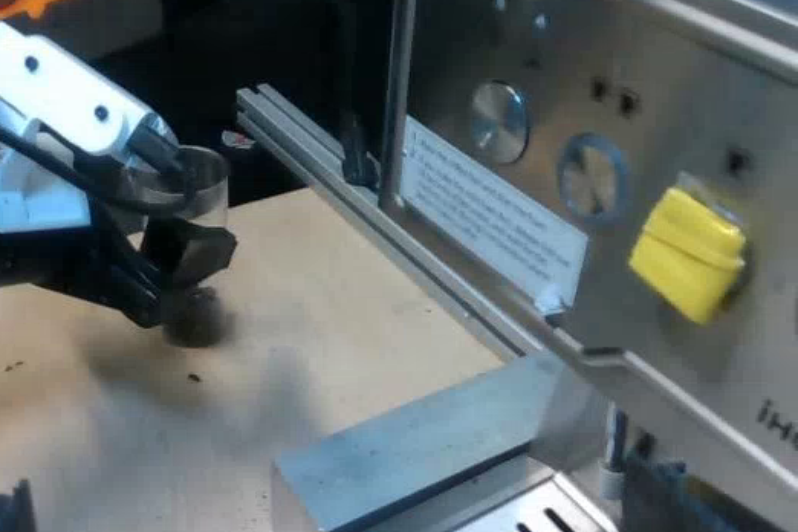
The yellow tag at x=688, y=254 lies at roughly 175 millimetres from the camera.
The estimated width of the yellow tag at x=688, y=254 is 21 millimetres.
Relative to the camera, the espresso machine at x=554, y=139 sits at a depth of 202 millimetres.
